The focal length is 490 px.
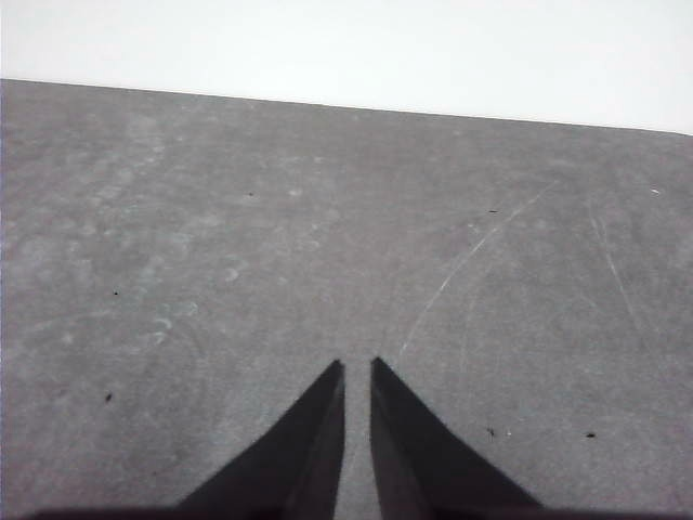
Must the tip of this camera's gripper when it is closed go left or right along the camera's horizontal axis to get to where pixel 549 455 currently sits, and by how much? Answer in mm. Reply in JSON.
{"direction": "right", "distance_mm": 96}

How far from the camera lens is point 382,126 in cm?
63.5

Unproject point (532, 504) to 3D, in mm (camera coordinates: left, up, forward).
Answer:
(-24, -34, 67)

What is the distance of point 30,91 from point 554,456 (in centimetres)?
72.3

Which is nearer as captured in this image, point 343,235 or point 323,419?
point 323,419

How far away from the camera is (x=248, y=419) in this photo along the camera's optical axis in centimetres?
24.6

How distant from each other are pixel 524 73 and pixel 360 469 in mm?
585

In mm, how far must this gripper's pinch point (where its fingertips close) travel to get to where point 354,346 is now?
175

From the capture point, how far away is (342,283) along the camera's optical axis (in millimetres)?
348

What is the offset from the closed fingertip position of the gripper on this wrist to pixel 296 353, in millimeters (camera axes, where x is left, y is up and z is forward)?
(36, -26, 164)

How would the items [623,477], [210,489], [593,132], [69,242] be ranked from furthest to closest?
1. [593,132]
2. [69,242]
3. [623,477]
4. [210,489]

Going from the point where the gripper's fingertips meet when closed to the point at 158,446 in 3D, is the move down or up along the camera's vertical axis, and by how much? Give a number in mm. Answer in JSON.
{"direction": "down", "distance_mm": 59}

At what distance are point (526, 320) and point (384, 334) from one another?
0.330 ft

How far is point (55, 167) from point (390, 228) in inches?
12.52

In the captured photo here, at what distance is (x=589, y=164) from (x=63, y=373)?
0.57m

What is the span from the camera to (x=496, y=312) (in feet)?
1.10

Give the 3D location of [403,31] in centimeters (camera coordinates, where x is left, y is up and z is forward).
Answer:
(-6.1, 28.8, 62.4)

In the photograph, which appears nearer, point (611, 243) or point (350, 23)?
point (611, 243)

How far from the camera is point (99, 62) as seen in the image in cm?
65.7

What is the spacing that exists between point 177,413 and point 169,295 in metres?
0.10

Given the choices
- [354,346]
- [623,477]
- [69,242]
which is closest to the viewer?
[623,477]

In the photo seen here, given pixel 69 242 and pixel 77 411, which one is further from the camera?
pixel 69 242

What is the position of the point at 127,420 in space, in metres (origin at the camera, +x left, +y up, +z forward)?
(0.112, -0.080, 0.240)

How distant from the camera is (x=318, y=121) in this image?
0.63 m

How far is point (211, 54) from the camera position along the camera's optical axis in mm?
647

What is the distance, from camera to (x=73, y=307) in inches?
11.93

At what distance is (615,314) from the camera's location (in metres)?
0.34
